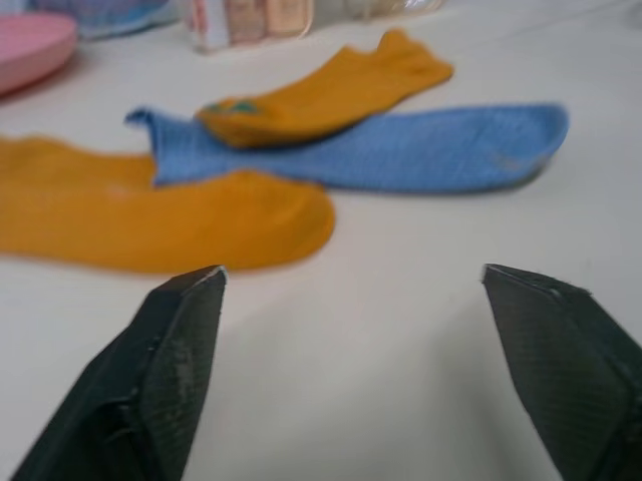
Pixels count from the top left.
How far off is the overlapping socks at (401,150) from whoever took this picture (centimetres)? 19.3 centimetres or so.
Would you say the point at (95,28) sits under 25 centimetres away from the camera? no
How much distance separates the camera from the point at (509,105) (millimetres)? Roughly 213 millimetres.
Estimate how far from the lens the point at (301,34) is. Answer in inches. Looks like 15.3 inches.
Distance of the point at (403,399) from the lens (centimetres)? The camera is 10.4 centimetres from the point at (403,399).
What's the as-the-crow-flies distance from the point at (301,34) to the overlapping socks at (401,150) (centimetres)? About 26.0 centimetres, straight-line.
